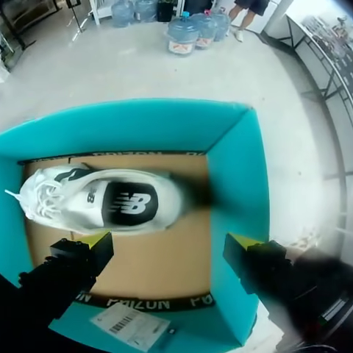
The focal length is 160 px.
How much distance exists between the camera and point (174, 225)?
0.24 metres

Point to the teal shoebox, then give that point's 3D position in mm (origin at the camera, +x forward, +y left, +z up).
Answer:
(235, 169), at (166, -67, 8)

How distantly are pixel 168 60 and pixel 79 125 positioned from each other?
28.7cm

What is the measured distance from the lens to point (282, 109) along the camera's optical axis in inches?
12.38

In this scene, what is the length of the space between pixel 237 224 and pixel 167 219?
8.2 centimetres

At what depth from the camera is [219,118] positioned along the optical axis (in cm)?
14.2

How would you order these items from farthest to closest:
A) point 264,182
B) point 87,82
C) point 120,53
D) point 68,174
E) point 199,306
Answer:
point 120,53 > point 87,82 > point 199,306 > point 68,174 > point 264,182

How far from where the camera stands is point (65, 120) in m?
0.11

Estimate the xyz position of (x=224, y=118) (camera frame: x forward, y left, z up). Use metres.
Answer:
(0.142, -0.048, 0.057)

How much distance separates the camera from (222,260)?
198 millimetres

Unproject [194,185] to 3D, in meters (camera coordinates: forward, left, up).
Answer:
(0.256, -0.030, -0.015)

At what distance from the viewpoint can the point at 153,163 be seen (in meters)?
0.25

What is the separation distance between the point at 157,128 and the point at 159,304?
0.29 meters

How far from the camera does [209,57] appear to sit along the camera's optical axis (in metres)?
0.31

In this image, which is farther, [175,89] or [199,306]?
[175,89]

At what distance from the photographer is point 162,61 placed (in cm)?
29.1

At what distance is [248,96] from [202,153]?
204mm

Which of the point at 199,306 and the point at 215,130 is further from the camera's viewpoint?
the point at 199,306
